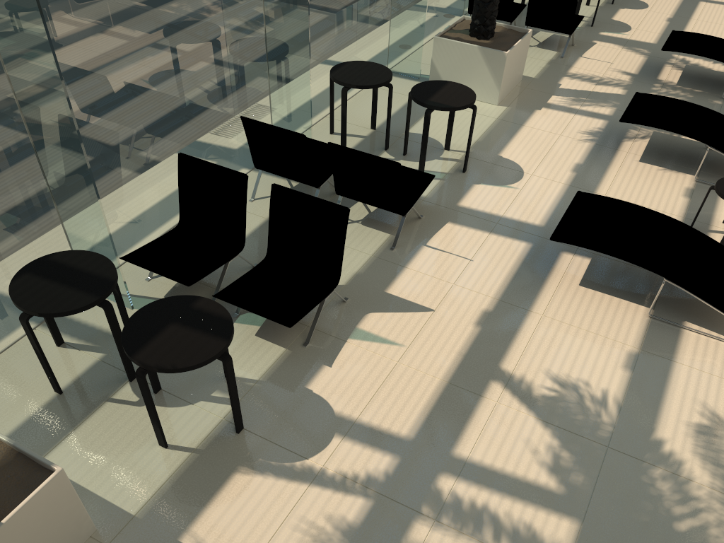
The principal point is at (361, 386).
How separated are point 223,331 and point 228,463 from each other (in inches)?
35.3

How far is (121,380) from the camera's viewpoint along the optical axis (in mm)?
4570

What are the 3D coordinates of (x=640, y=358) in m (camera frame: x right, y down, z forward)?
(2.23, -0.22, 4.93)

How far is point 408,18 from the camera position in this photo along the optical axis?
809 centimetres

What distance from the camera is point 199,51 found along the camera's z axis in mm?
5359

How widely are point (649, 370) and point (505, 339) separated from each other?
1137mm

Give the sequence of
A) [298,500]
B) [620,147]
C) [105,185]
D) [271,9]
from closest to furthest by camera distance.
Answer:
[298,500] → [105,185] → [271,9] → [620,147]

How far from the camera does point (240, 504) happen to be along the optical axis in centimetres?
390

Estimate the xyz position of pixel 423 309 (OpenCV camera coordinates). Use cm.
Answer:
(53, -65, 524)

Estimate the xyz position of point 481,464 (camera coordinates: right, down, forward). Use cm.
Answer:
(81, 53, 417)

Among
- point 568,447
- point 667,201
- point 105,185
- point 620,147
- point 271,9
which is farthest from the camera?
point 620,147

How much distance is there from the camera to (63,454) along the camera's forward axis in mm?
4109

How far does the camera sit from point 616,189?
6.71 metres

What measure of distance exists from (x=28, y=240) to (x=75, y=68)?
4.15 feet

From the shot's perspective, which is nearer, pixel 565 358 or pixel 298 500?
pixel 298 500

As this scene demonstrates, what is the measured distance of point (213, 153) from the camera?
19.8ft

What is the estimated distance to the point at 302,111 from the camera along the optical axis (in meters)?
6.43

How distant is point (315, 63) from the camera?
23.1ft

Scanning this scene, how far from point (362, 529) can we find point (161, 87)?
13.1 feet

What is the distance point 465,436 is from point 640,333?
1.96 m

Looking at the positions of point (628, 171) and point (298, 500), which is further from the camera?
point (628, 171)

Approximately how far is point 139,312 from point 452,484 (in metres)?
2.31

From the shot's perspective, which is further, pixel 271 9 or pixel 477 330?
pixel 271 9
